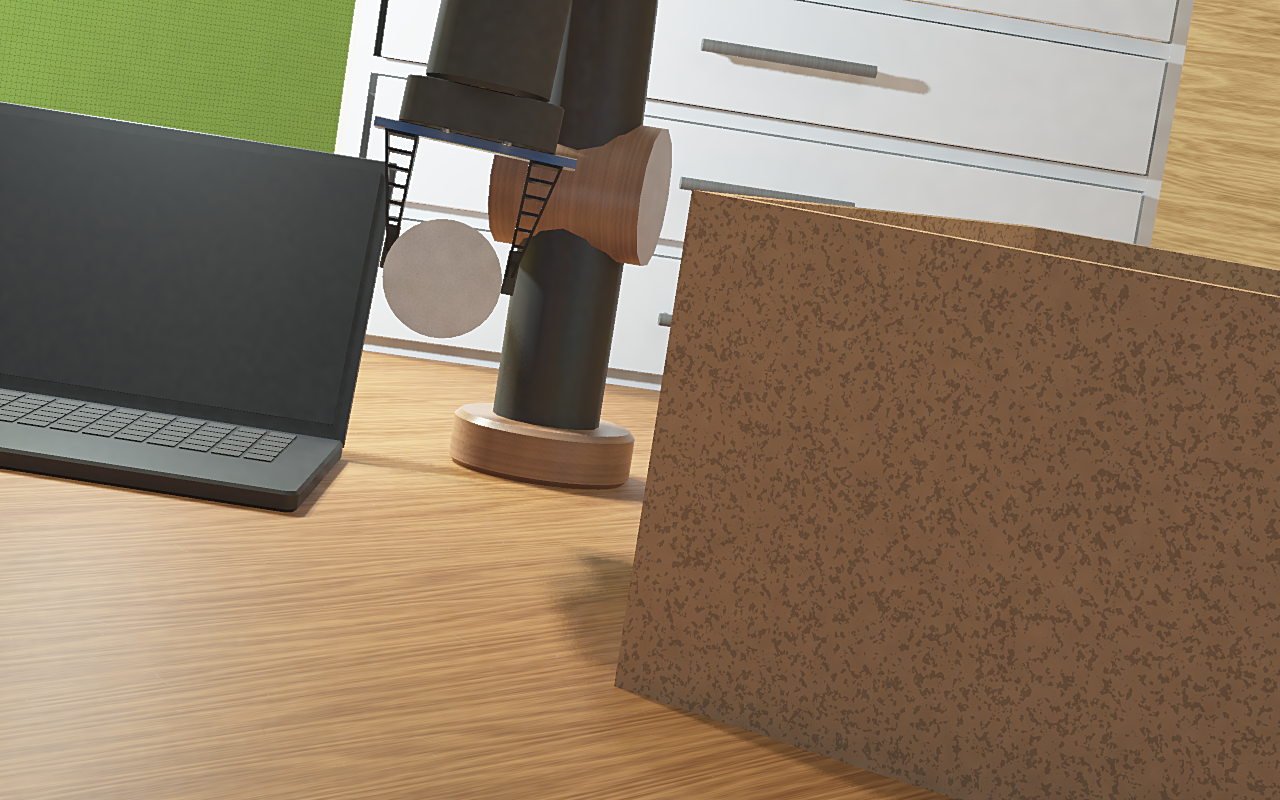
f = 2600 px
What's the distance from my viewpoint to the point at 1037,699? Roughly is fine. 1.0 meters
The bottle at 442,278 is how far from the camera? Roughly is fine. 1.3 meters
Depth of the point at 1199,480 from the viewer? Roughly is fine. 1.0 meters
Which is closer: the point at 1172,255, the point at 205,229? the point at 1172,255
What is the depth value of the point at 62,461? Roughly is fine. 1.4 meters
